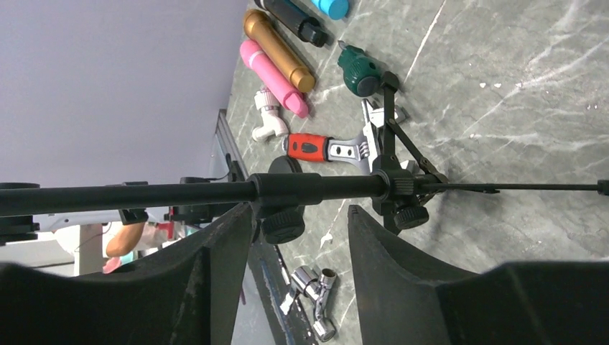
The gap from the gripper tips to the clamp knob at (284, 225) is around 11 millimeters.
